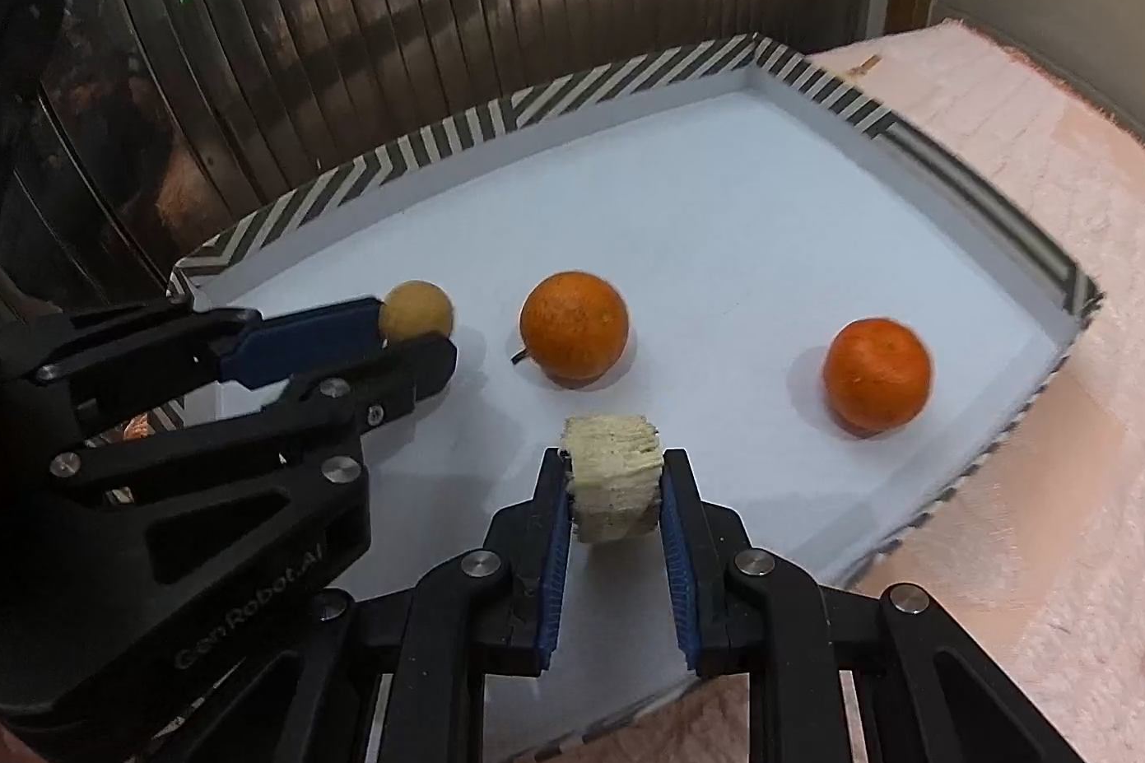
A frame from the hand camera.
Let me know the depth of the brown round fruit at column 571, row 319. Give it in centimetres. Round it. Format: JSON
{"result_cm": 14}
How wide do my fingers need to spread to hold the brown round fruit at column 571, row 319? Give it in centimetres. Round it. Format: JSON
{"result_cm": 3}
